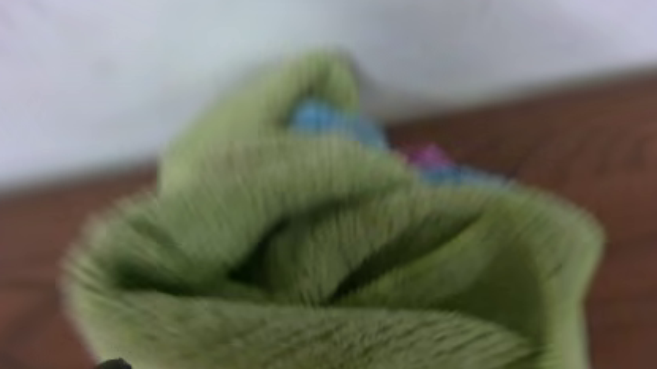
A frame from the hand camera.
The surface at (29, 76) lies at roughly 10.9 inches from the camera.
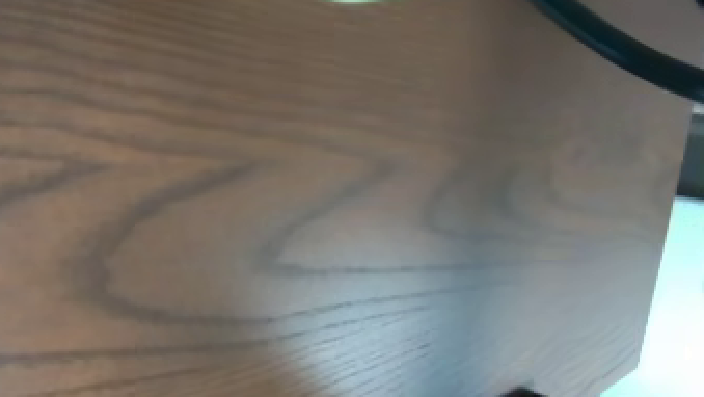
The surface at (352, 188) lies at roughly 14.4 inches from the camera.
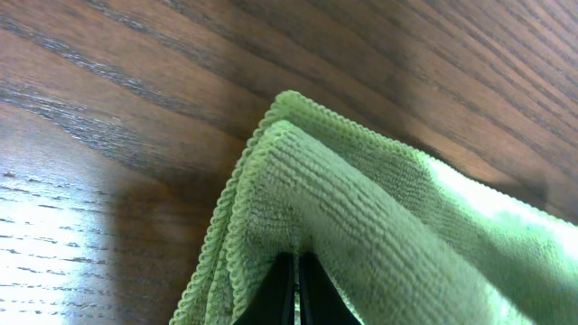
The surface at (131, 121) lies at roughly 3.0 inches from the camera.
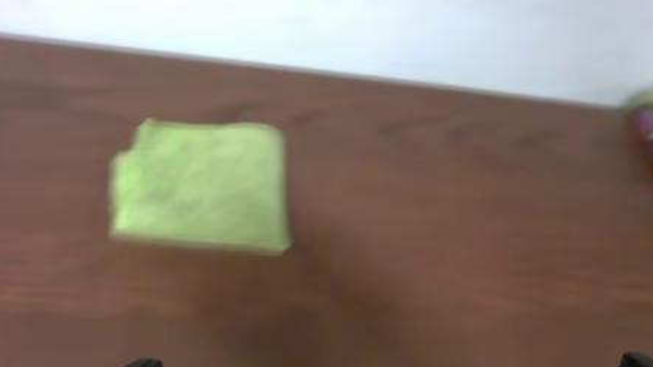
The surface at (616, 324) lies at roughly 19.2 inches from the camera.
